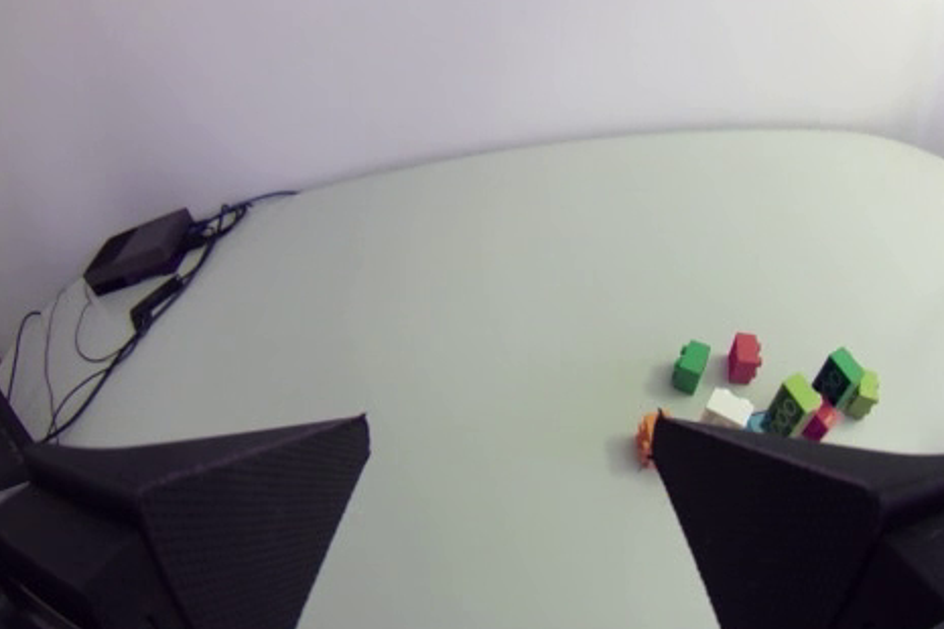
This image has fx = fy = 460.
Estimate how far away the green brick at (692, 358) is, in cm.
37.6
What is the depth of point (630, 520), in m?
0.299
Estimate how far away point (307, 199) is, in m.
0.689
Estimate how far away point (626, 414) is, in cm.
36.0
